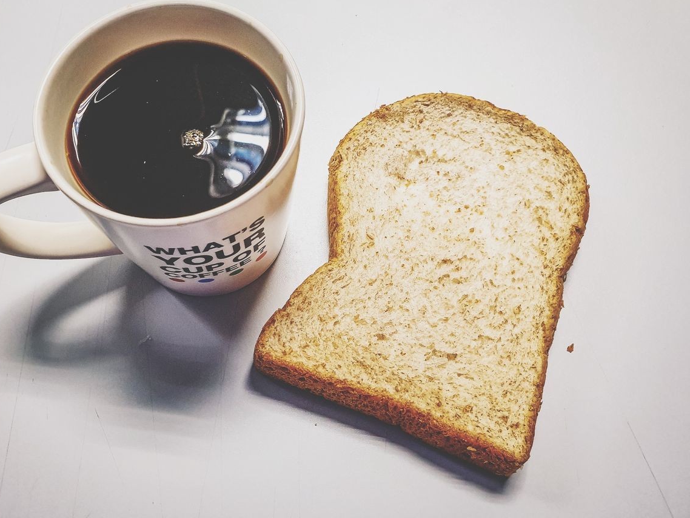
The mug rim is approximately 82 millimeters in width.
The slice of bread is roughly 95 millimeters across.
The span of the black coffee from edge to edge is 73 millimeters.
